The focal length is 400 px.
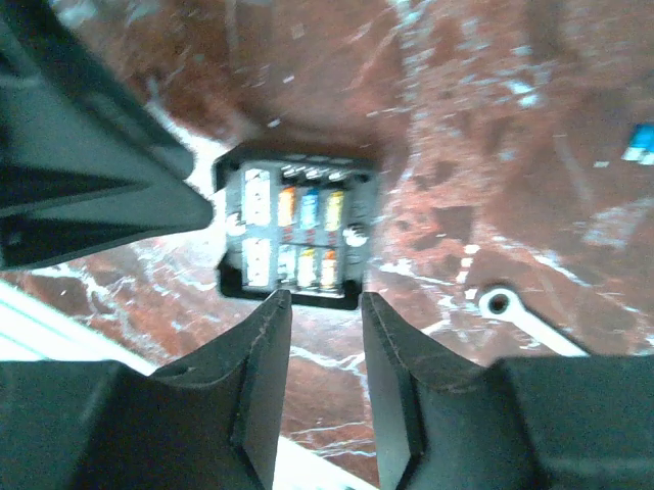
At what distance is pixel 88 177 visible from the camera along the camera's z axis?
0.142 metres

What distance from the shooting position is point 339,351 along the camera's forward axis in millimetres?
286

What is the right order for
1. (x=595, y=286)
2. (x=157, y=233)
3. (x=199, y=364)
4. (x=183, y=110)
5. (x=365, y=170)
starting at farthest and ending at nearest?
(x=595, y=286), (x=183, y=110), (x=365, y=170), (x=157, y=233), (x=199, y=364)

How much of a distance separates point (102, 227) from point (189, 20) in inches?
4.78

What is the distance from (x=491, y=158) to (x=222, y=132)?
0.500 ft

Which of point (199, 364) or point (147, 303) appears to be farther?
point (147, 303)

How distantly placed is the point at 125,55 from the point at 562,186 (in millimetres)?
253

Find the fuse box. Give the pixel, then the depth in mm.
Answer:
(297, 235), 223 mm

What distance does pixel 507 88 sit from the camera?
0.684 feet

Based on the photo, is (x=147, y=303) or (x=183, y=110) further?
(x=147, y=303)

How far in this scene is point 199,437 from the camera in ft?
0.184

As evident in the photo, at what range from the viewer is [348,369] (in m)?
0.291

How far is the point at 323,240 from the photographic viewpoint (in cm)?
22.4

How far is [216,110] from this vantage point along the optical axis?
0.733 ft

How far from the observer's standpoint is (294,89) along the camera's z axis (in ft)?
0.709

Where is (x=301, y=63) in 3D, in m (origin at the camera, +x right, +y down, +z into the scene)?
(-0.015, -0.097, 0.210)

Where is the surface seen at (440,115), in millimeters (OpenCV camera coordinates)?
(60, -72, 216)

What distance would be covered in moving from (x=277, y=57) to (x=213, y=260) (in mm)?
130
